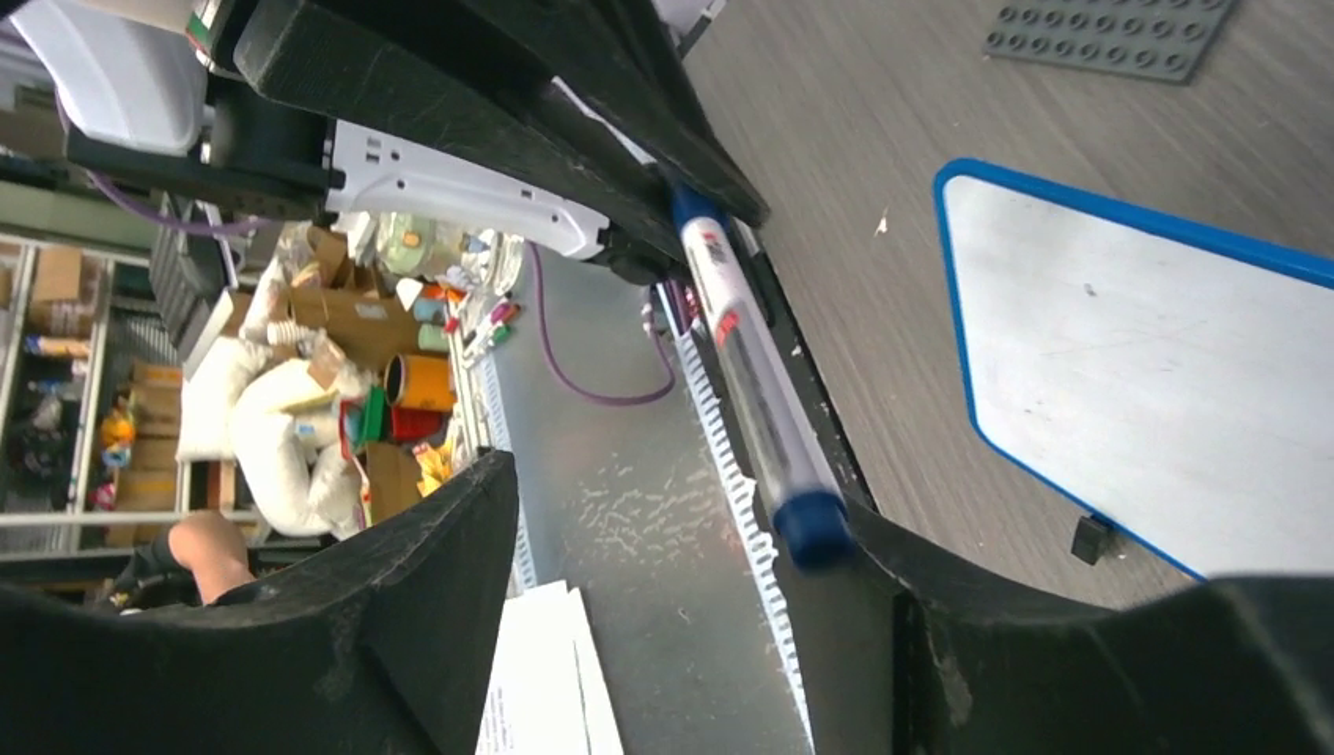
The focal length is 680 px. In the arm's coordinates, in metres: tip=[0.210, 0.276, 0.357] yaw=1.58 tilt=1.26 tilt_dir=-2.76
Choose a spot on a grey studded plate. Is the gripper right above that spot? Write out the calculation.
Grey studded plate: pixel (1131, 38)
Spot straight below the gripper: (1096, 505)
Gap right in the picture ≈ 0.046 m
Gap up in the picture ≈ 0.263 m
Picture right, in the arm's axes = (cos(yaw), sin(yaw)) = (cos(1.58), sin(1.58)) = (-0.009, 1.000)
Picture up, in the arm's axes = (-sin(yaw), cos(yaw)) = (-1.000, -0.009)
Move = gap right · picture right + gap up · picture up = 0.046 · (-0.009, 1.000) + 0.263 · (-1.000, -0.009) = (-0.263, 0.044) m
New position = tip + move = (0.210, 0.276) + (-0.263, 0.044) = (-0.053, 0.320) m
Length of the move = √((-0.263)² + 0.044²) = 0.267 m
Lined up (within 0.02 m)? 0.267 ≥ 0.02, so no
